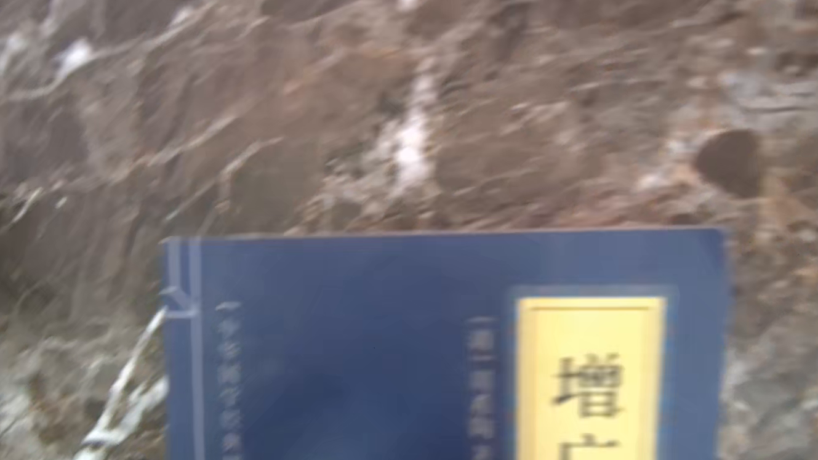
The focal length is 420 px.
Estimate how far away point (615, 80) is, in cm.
10.4
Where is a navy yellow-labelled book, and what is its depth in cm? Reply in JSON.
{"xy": [397, 377], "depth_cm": 9.9}
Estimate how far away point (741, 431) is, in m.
0.103
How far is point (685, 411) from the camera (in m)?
0.099
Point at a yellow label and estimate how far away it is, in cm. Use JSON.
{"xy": [590, 341], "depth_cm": 9.7}
